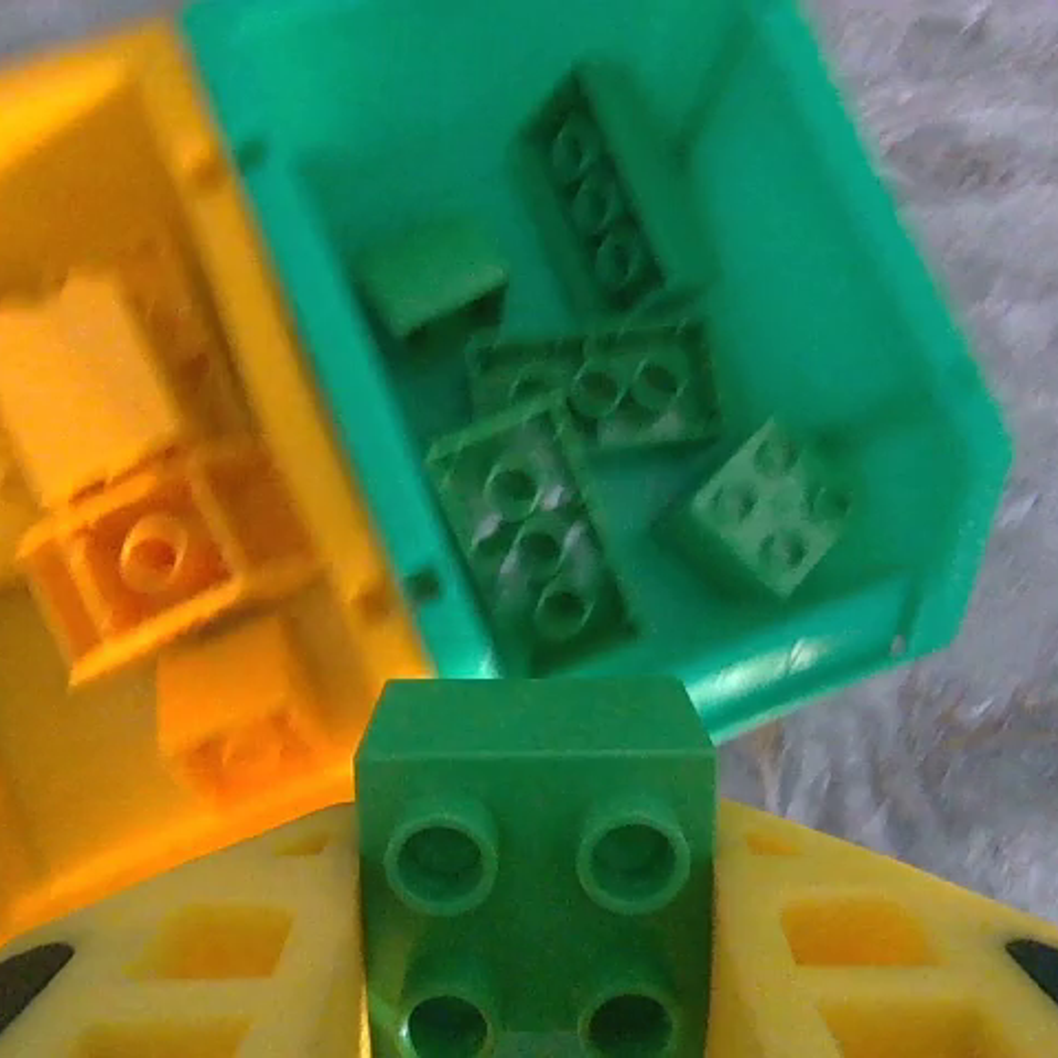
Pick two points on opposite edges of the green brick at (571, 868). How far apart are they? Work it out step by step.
True size ≈ 3.1 cm
Endpoints: (360, 868), (713, 868)
Size in pixels = 713 − 360 = 353 px
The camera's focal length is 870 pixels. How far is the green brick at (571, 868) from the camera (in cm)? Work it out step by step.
Depth = focal length × true size / size in pixels = 870 × 3.1 / 353 = 7.6 cm
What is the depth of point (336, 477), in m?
0.158
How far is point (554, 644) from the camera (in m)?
0.207
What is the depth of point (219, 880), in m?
0.073
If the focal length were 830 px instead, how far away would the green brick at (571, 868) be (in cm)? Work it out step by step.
Depth = focal length × true size / size in pixels = 830 × 3.1 / 353 = 7.3 cm
